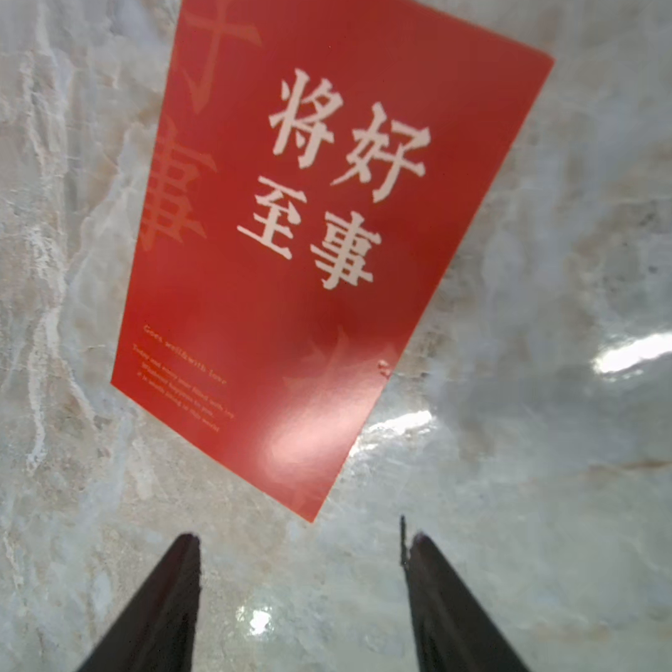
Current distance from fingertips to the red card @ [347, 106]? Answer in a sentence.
Right now, the red card @ [347, 106] is 104 mm from the gripper tips.
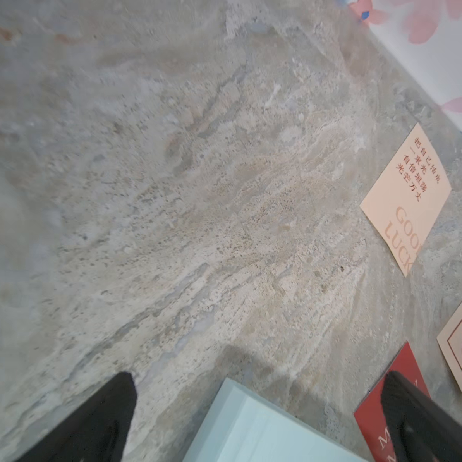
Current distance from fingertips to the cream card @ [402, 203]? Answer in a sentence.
Right now, the cream card @ [402, 203] is 253 mm from the gripper tips.
